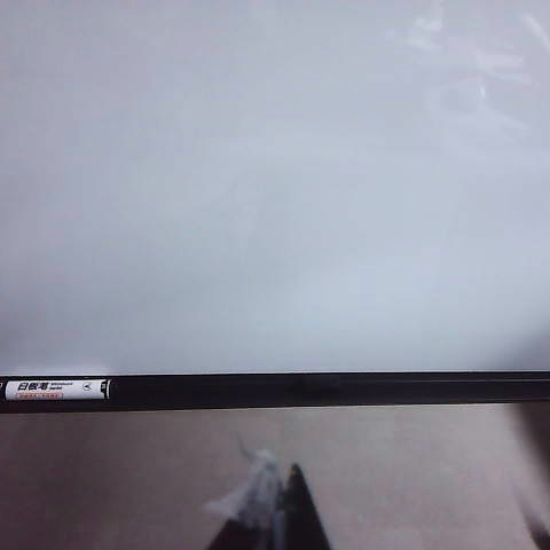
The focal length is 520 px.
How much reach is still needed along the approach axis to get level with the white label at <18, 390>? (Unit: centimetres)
It's 24.3 cm.
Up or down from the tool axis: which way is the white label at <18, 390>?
The gripper should go down.
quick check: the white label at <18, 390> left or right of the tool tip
Confirmed: left.
